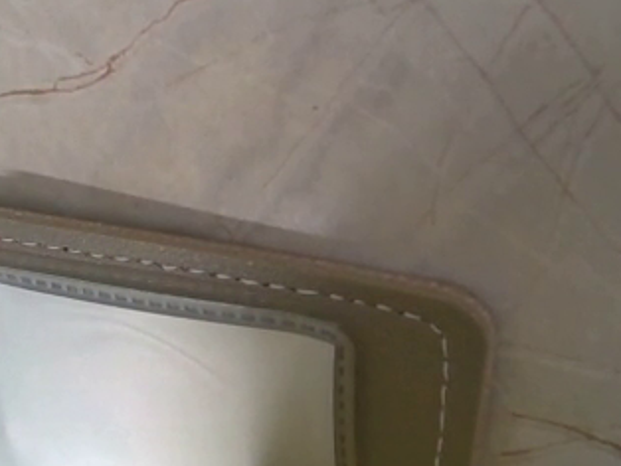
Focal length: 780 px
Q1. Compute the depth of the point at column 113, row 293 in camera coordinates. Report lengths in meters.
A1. 0.086 meters

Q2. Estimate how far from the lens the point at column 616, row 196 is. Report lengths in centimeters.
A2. 6.4 centimeters

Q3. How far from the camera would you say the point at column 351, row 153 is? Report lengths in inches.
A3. 2.8 inches

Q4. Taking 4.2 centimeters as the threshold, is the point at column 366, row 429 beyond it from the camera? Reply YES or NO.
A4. YES

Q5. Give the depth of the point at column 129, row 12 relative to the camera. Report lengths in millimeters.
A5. 75 millimeters

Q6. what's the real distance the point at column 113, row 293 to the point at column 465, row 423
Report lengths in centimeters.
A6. 4.0 centimeters

